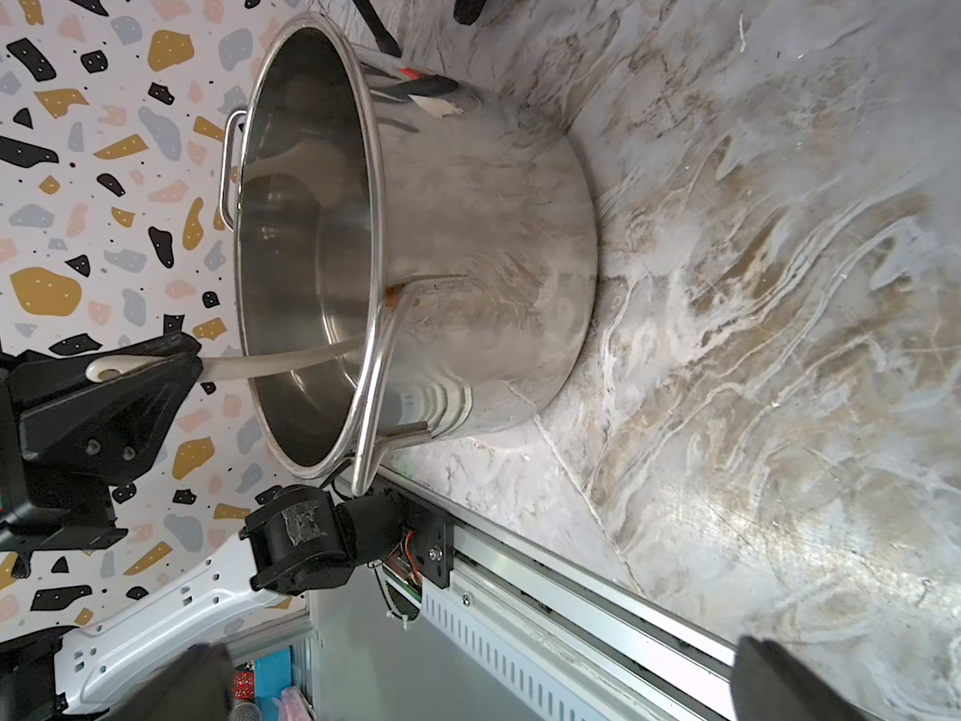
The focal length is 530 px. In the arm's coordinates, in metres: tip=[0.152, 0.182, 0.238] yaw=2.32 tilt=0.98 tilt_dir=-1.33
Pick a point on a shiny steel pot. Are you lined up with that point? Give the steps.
Shiny steel pot: at (479, 222)
Going straight down, the gripper lands at: (906, 475)
Gap right in the image ≈ -0.158 m
Gap up in the image ≈ 0.112 m
Image right, in the arm's axes = (cos(yaw), sin(yaw)) = (cos(2.32), sin(2.32)) = (-0.681, 0.732)
Image up, in the arm's axes = (-sin(yaw), cos(yaw)) = (-0.732, -0.681)
Move = gap right × image right + gap up × image up = -0.158 × (-0.681, 0.732) + 0.112 × (-0.732, -0.681) = (0.026, -0.192) m
New position = tip + move = (0.152, 0.182) + (0.026, -0.192) = (0.178, -0.010) m
Distance to move = √(0.026² + (-0.192)²) = 0.194 m
Lined up (within 0.02 m)? 0.194 ≥ 0.02, so no
